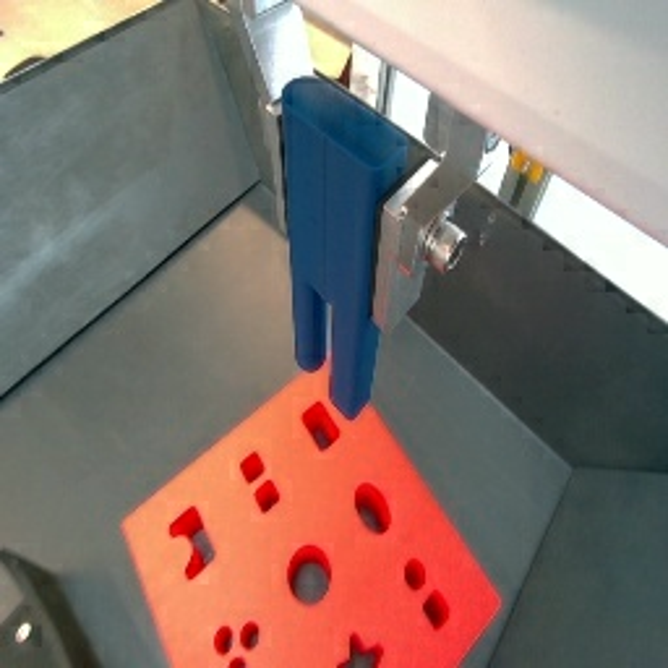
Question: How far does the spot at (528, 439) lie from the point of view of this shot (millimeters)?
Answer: 445 mm

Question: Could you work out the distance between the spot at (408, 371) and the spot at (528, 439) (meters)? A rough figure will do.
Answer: 0.14 m

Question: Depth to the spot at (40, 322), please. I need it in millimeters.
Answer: 462 mm

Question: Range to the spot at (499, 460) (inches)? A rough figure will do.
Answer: 17 in

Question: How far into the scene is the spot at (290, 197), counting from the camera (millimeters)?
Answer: 135 mm

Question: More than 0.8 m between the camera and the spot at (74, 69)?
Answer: no

